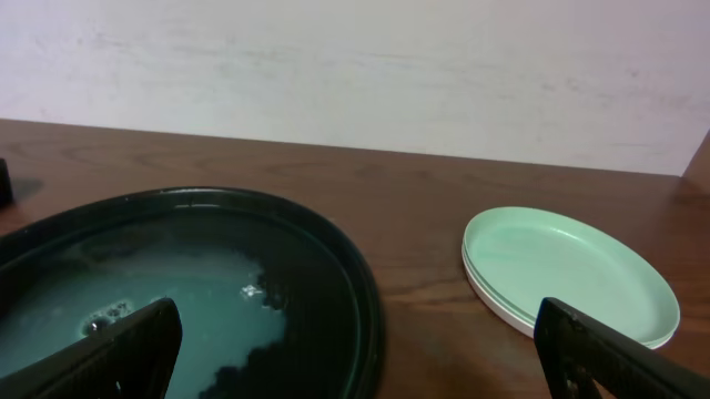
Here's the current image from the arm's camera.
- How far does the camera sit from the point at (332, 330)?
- about 286 mm
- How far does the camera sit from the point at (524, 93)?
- about 553 mm
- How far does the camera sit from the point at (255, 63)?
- about 549 mm
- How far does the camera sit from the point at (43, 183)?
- about 453 mm
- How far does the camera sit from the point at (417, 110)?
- about 573 mm
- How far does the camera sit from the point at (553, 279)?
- about 351 mm
